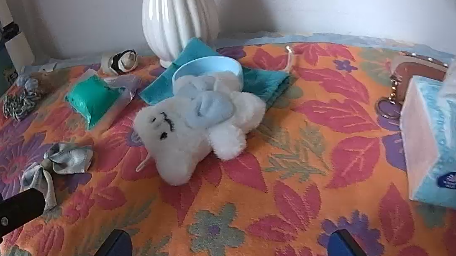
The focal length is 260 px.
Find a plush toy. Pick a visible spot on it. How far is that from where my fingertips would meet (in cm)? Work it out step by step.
Where the fingertips would meet: pixel (230, 232), depth ≈ 12.9 cm
Plush toy: pixel (207, 115), depth ≈ 16.8 cm
Forward = object depth − fingertip depth = 16.8 − 12.9 = 3.9 cm
Right of the fingertips ≈ -1.5 cm
Down from the fingertips ≈ -6.7 cm
Total distance = √(forward² + right² + down²) = √(3.9² + (-1.5)² + (-6.7)²) = 7.9 cm
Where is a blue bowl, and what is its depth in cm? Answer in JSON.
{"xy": [214, 64], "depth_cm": 25.5}
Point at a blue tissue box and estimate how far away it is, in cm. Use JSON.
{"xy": [439, 133], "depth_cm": 11.0}
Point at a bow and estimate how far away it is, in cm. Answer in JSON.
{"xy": [65, 158], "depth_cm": 19.3}
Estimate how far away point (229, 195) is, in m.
0.17
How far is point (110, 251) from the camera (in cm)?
8.8
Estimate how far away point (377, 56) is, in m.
0.27
